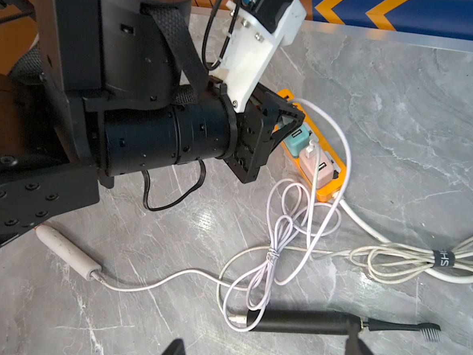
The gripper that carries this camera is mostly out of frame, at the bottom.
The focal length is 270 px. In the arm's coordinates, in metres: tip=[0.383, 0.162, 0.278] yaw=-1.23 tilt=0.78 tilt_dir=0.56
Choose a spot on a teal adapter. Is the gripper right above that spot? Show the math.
Teal adapter: pixel (294, 139)
Spot straight below the gripper: (311, 306)
Error right in the picture ~ -0.010 m
Error up in the picture ~ 0.178 m
Picture right, in the arm's axes = (cos(yaw), sin(yaw)) = (cos(-1.23), sin(-1.23)) = (0.334, -0.942)
Picture up, in the arm's axes = (-sin(yaw), cos(yaw)) = (0.942, 0.334)
Move = error right * picture right + error up * picture up = -0.010 * (0.334, -0.942) + 0.178 * (0.942, 0.334) = (0.164, 0.069) m
Goal = tip + move = (0.383, 0.162) + (0.164, 0.069) = (0.547, 0.231) m
Distance to move = sqrt(0.164**2 + 0.069**2) = 0.178 m
Lined up (within 0.02 m)? 0.178 >= 0.02, so no
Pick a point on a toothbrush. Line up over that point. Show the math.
Toothbrush: pixel (300, 322)
Spot straight below the gripper: (311, 306)
Error right in the picture ~ -0.012 m
Error up in the picture ~ -0.017 m
Picture right, in the arm's axes = (cos(yaw), sin(yaw)) = (cos(-1.23), sin(-1.23)) = (0.334, -0.942)
Picture up, in the arm's axes = (-sin(yaw), cos(yaw)) = (0.942, 0.334)
Move = error right * picture right + error up * picture up = -0.012 * (0.334, -0.942) + (-0.017) * (0.942, 0.334) = (-0.020, 0.006) m
Goal = tip + move = (0.383, 0.162) + (-0.020, 0.006) = (0.363, 0.168) m
Distance to move = sqrt((-0.020)**2 + 0.006**2) = 0.021 m
Lined up before the move (within 0.02 m)? 0.021 >= 0.02, so no
